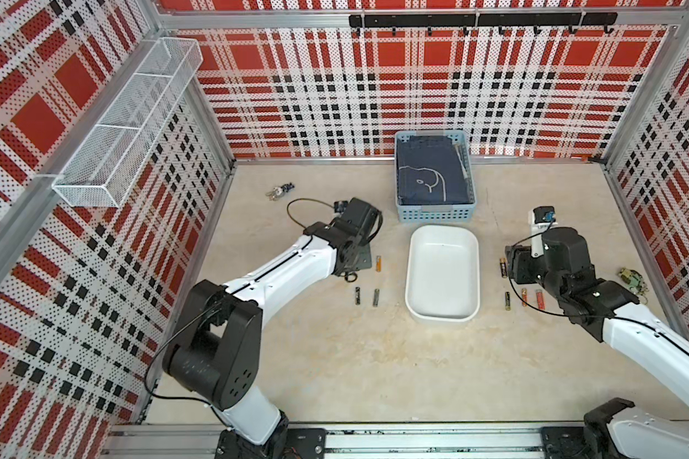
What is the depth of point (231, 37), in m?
0.96
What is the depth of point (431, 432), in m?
0.78
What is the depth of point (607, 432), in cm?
64.0
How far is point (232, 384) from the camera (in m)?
0.46
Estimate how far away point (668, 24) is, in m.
0.93
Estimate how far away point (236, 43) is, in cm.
98.3
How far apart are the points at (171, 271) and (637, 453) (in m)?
1.01
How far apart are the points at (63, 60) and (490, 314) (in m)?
0.95
